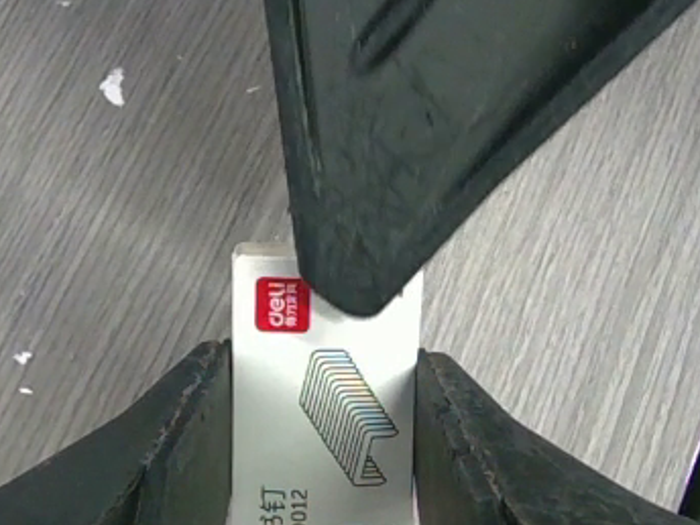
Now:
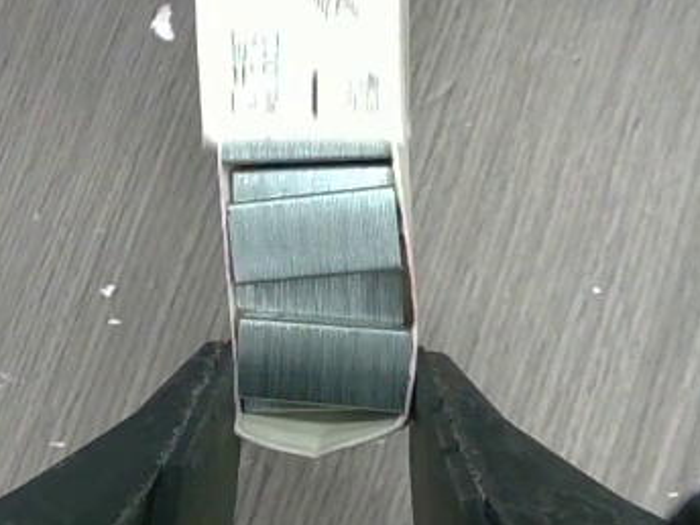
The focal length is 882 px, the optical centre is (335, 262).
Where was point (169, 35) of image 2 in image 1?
[119, 100]
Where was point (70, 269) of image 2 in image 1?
out of view
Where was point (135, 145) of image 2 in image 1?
[69, 208]
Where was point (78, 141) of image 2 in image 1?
[7, 194]
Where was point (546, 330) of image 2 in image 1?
hidden
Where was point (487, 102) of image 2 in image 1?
hidden
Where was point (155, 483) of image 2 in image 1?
on the gripper
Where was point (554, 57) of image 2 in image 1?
hidden
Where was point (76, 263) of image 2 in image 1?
out of view
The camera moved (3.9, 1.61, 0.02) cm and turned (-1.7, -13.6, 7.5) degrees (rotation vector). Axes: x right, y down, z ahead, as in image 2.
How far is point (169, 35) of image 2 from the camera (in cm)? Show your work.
Match in image 1: (119, 100)
Lens distortion: small
With the camera's turn undone = (119, 100) rotated by (1.7, 13.6, -7.5) degrees = (311, 94)
Disparity in x = 311 - 169 = 142 px
Pixels from centre = 311 - 335 = -24 px
Depth = (focal length * move right - pixels from centre * move ahead) / disparity = (882 * 3.9 - (-24) * 0.02) / 142 = (3439.8 - (-0.48)) / 142 = 3440.28 / 142 = 24.2 cm
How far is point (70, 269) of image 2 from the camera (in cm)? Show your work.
Match in image 1: out of view, so can't triangulate
Depth by eye ≈ 23.4 cm
